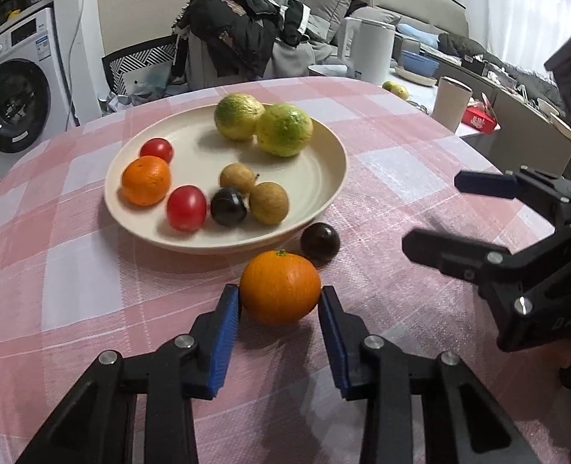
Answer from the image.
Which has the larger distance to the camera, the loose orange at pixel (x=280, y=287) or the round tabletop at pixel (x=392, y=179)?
round tabletop
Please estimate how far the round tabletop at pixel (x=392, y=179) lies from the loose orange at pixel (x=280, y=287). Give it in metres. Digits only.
0.193
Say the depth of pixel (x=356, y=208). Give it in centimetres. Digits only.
22.1
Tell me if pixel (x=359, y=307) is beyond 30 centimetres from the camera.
No.
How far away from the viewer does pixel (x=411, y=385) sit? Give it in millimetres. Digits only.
67
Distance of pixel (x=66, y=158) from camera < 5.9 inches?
No.
